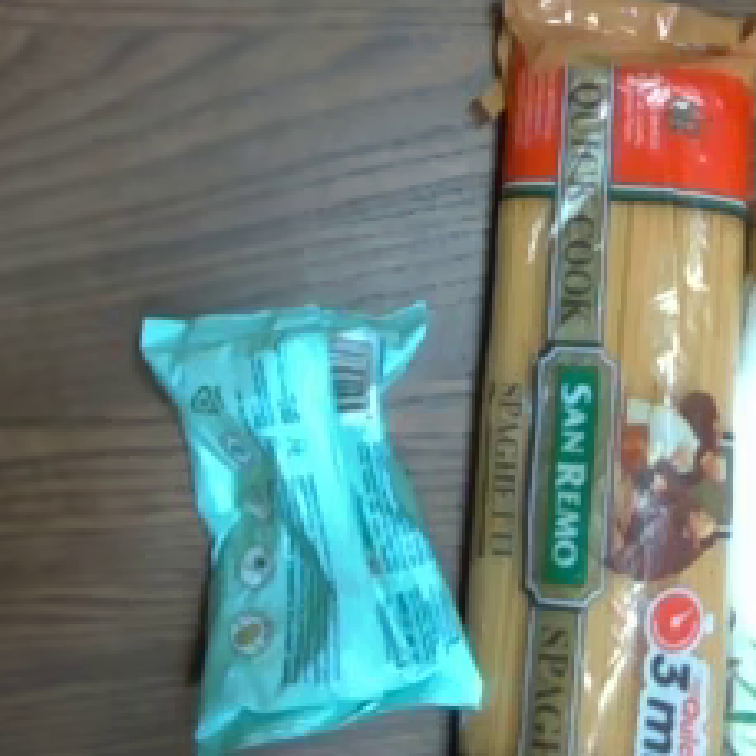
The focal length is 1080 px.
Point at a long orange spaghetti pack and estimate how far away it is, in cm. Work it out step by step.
Location: (592, 751)
Endpoints: (482, 422), (730, 436)
Size in pixels = √((730 − 482)² + (436 − 422)²) = 248 px
Actual size ≈ 7.8 cm
Distance = focal length × actual size / size in pixels = 1080 × 7.8 / 248 = 34.0 cm
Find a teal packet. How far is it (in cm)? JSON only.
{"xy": [335, 628], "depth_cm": 30.8}
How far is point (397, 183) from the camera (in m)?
0.36
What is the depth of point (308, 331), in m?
0.33
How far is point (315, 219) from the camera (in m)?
0.35
